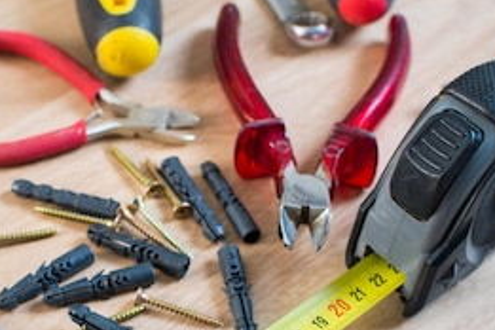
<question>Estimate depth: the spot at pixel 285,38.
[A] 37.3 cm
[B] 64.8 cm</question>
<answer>B</answer>
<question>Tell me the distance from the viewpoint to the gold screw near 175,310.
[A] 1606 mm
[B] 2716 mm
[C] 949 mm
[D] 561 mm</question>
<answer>D</answer>
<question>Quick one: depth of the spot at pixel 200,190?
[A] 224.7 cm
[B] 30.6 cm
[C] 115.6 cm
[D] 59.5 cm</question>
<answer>D</answer>
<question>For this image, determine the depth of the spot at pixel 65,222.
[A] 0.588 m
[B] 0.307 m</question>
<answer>A</answer>
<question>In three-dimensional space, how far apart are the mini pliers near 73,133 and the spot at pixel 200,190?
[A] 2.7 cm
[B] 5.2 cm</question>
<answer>B</answer>
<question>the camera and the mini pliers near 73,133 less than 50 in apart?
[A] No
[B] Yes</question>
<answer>B</answer>
